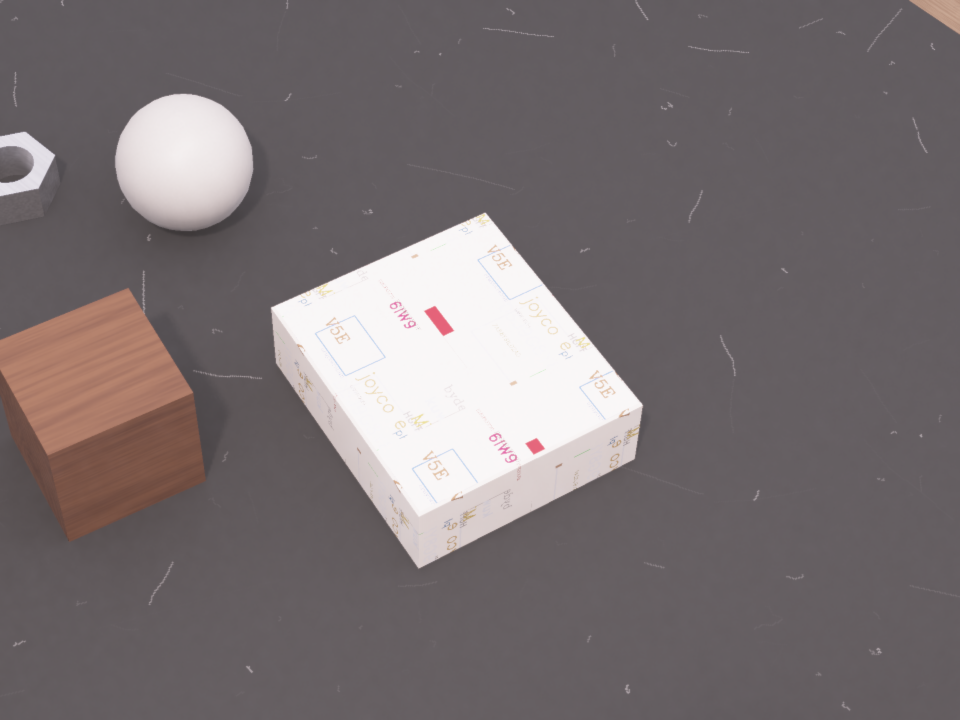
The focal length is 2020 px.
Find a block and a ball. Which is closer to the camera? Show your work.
Block: pixel (100, 413), depth: about 54.8 cm
Ball: pixel (184, 162), depth: about 61.3 cm
Depths: 54.8 < 61.3
Closer: block
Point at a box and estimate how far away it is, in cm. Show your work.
Location: (455, 387)
Opposite edges: (374, 262), (542, 504)
Apparent size = sqrt((542 - 374)^2 + (504 - 262)^2) = 295 px
Physical size: about 8.9 cm
Depth = focal length * physical size / apparent size = 2020 * 8.9 / 295 = 60.9 cm
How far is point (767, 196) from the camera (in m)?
0.661
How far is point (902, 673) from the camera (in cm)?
55.4
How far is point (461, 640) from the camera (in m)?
0.556
